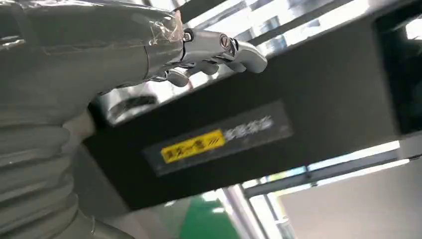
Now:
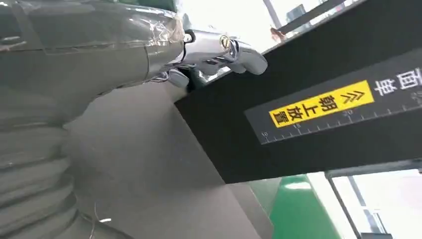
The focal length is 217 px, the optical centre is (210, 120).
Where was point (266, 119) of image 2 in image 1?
[159, 156]
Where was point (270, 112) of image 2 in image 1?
[161, 151]
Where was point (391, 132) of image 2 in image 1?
[237, 164]
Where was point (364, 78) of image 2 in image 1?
[218, 128]
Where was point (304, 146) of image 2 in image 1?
[187, 176]
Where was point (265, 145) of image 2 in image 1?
[160, 177]
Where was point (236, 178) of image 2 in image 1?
[139, 206]
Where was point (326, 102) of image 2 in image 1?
[197, 144]
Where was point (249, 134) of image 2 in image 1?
[147, 168]
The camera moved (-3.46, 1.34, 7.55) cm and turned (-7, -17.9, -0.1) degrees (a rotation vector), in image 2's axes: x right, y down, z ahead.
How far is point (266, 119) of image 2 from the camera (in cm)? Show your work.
Same point in image 1: (159, 156)
Lens distortion: small
Without the rotation = (159, 156) rotated by (7, 17.9, 0.1) degrees = (228, 128)
Parallax in x = 228 - 266 = -38 px
Pixels from centre = 228 - 210 = 18 px
Depth = (focal length * move right - pixels from centre * move ahead) / parallax = (217 * (-3.46) - 18 * 7.55) / (-38) = (-750.82 - 135.9) / (-38) = -886.72 / (-38) = 23.3 cm
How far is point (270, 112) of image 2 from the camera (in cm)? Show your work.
Same point in image 1: (161, 151)
Lens distortion: small
Without the rotation = (161, 151) rotated by (7, 17.9, 0.1) degrees = (230, 124)
Parallax in x = 230 - 270 = -40 px
Pixels from centre = 230 - 210 = 20 px
Depth = (focal length * move right - pixels from centre * move ahead) / parallax = (217 * (-3.46) - 20 * 7.55) / (-40) = (-750.82 - 151) / (-40) = -901.82 / (-40) = 22.5 cm
